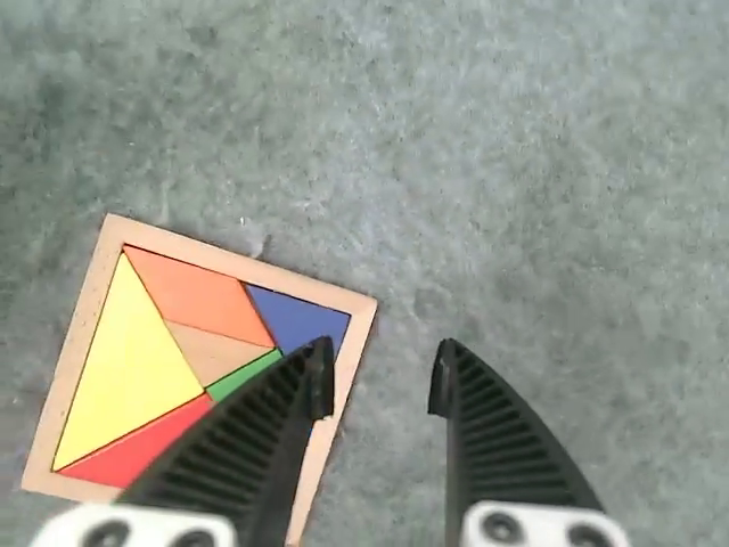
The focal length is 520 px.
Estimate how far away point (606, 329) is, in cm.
27.8
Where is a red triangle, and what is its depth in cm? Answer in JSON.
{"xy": [115, 464], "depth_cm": 23.3}
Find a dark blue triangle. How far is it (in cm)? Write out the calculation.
Location: (294, 321)
Opposite edges: (282, 350), (298, 299)
Span in the image = √((298 − 282)² + (350 − 299)²) = 53 px
Real span ≈ 2.5 cm
Distance from the camera = focal length × real span ÷ span in the image = 520 × 2.5 ÷ 53 = 24.5 cm
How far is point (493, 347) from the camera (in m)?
0.267
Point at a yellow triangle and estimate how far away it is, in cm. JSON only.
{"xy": [138, 376], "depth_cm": 23.2}
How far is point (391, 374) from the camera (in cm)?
25.9
